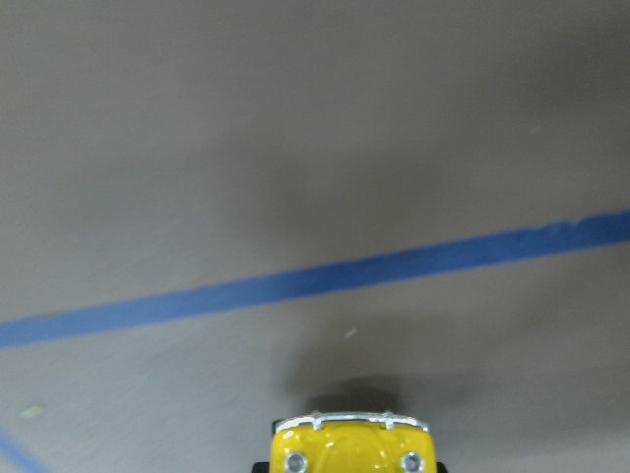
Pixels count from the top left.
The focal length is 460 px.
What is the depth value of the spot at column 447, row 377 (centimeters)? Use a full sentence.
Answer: The distance between the camera and the spot at column 447, row 377 comes out to 17.0 centimetres.
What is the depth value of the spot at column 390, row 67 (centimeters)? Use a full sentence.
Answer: The distance between the camera and the spot at column 390, row 67 comes out to 11.6 centimetres.
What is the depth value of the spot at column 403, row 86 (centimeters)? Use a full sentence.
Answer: The distance between the camera and the spot at column 403, row 86 comes out to 11.9 centimetres.
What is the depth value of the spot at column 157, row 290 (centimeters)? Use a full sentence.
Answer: The distance between the camera and the spot at column 157, row 290 comes out to 15.9 centimetres.
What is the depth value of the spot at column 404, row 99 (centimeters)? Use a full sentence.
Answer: The distance between the camera and the spot at column 404, row 99 comes out to 12.0 centimetres.
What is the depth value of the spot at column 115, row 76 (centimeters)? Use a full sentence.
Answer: The distance between the camera and the spot at column 115, row 76 comes out to 12.3 centimetres.
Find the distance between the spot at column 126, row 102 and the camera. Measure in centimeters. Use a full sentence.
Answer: The spot at column 126, row 102 sits 12.6 centimetres from the camera.
